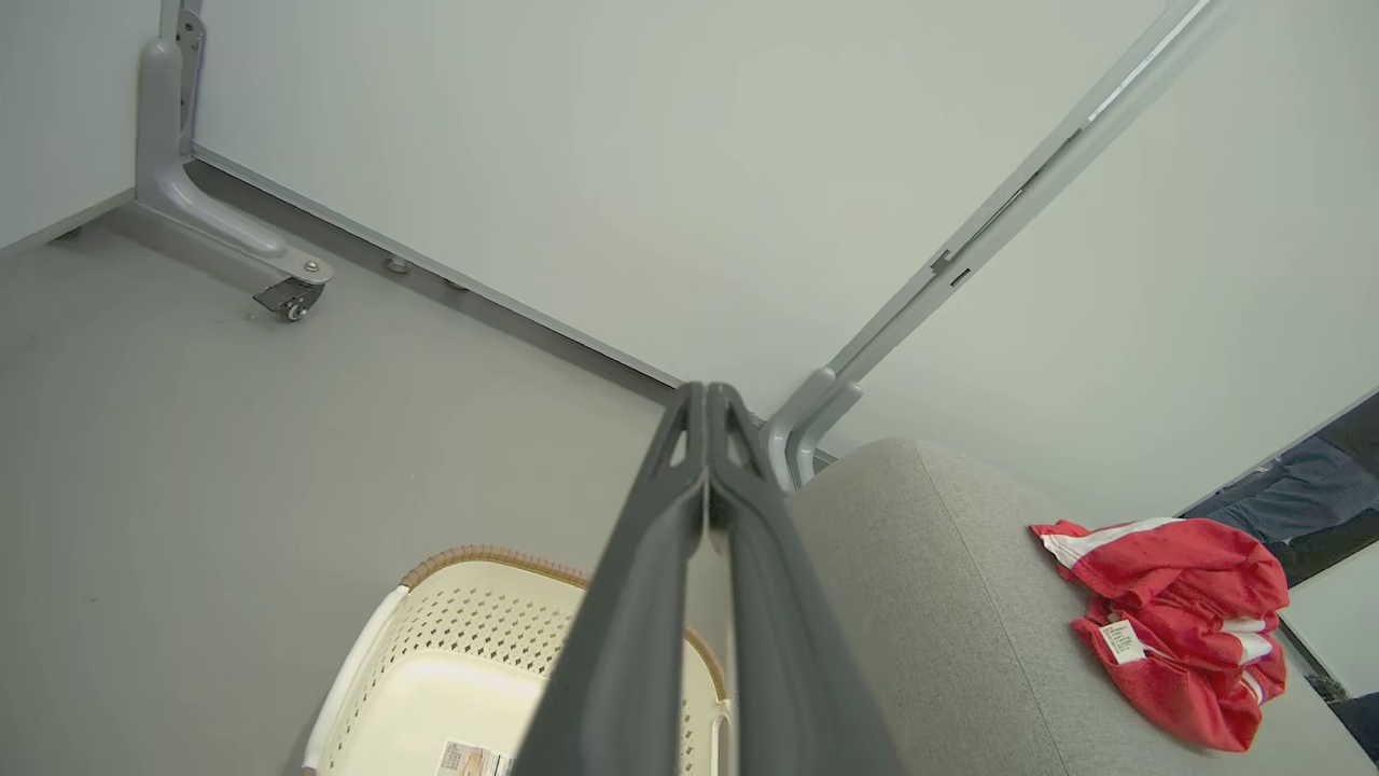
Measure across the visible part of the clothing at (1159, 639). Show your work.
Physical size ≈ 18.9 cm
Edge pixels: (1159, 520), (1159, 728)
Apparent size = 728 - 520 = 208 px
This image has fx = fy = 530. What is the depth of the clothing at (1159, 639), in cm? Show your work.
Distance = focal length × physical size / apparent size = 530 × 18.9 / 208 = 48.2 cm
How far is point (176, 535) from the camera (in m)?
0.436
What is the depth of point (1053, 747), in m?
0.383
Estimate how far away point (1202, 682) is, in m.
0.430
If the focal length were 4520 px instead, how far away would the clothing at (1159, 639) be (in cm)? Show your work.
Distance = focal length × physical size / apparent size = 4520 × 18.9 / 208 = 410.7 cm
